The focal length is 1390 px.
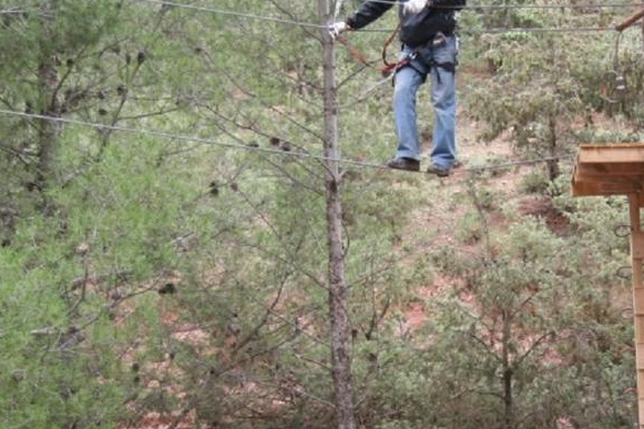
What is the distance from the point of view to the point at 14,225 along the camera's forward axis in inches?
395

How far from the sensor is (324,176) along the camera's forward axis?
34.0 ft

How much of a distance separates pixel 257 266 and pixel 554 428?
2.77 meters

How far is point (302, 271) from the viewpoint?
10.5m

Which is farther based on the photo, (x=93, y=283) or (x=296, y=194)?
(x=296, y=194)

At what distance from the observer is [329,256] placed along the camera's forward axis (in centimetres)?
1042

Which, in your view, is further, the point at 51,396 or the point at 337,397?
the point at 337,397

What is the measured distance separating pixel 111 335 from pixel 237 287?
2315 mm

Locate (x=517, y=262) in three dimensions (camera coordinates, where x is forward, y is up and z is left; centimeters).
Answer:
(1049, -36, -149)

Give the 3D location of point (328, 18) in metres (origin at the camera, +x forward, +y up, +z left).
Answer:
(10.02, 1.40, -0.05)

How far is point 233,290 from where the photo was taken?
11314 millimetres

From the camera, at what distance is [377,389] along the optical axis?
1135 cm

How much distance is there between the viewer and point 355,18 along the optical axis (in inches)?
274

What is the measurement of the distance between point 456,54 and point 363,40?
3.33 metres

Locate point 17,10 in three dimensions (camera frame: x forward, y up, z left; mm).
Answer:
(9336, 1325, 1975)

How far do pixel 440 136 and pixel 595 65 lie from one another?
7004 mm

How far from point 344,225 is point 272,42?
198 centimetres

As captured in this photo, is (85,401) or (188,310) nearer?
(85,401)

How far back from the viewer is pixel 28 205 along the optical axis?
32.9 ft

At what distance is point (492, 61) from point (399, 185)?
3.53 m

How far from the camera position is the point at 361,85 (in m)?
10.8
